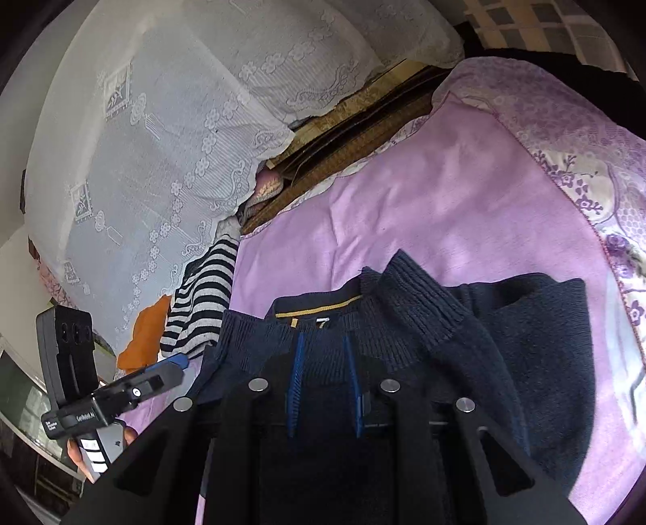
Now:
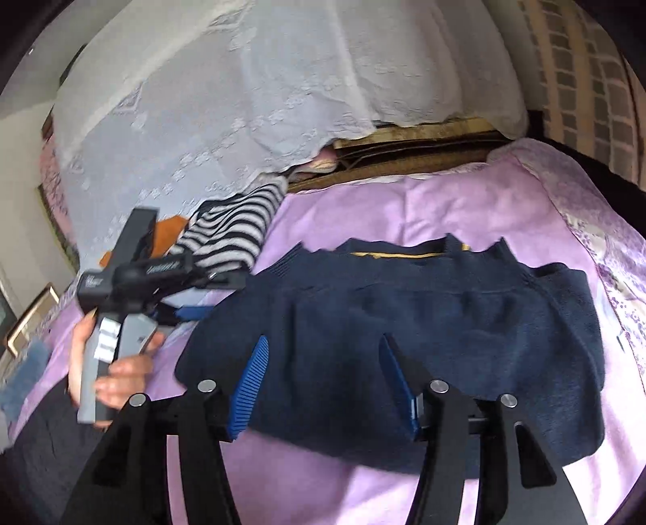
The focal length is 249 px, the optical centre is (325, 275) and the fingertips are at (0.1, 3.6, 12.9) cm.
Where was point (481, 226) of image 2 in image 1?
[423, 221]
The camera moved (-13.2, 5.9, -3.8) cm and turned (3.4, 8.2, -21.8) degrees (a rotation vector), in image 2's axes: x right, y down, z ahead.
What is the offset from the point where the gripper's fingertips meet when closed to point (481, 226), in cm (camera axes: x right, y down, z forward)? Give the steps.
Match in image 1: (423, 221)
Lens distortion: too large to triangulate
Depth ~ 27.1 cm
Right of the camera ~ 20.1 cm
Down from the camera ~ -6.3 cm
From the fingertips = (right, down, depth) - fingertips = (20.1, -6.3, 27.1) - (0.1, 3.6, 12.9) = (20.0, -9.9, 14.2) cm
If I closed now, would that point be between the fingertips? no
